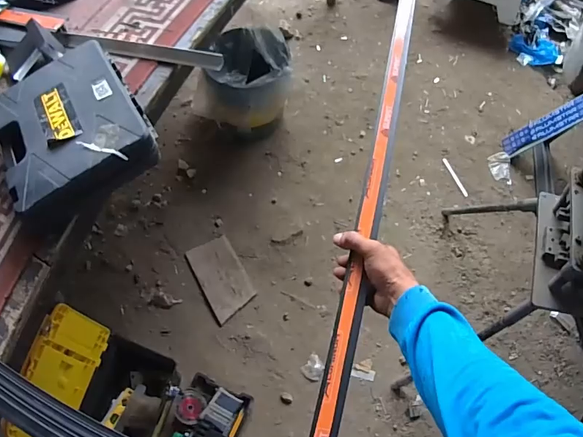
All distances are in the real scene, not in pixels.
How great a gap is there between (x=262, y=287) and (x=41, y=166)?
0.91 metres

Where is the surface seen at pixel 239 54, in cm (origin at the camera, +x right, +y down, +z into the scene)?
(-19.0, -57.0, 151.1)

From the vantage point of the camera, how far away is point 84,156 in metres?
0.67

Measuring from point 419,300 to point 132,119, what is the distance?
1.699ft

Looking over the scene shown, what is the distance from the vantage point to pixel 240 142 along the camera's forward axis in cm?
169.7

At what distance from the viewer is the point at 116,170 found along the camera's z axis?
2.286 ft

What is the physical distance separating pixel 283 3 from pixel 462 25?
91.9 centimetres

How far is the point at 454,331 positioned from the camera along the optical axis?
1.511 ft

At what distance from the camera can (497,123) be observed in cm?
169.5

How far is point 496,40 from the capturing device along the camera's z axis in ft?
6.22

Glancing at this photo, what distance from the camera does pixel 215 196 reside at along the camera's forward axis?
161.7cm

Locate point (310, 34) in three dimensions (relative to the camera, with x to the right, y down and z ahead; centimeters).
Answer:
(7.9, -84.9, 197.3)

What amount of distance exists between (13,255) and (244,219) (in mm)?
946

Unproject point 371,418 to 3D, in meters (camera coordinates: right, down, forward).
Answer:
(0.222, 0.600, 1.231)

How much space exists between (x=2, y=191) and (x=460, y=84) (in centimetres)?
181.5

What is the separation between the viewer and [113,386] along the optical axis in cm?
121.8

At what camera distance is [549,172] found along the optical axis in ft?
5.01
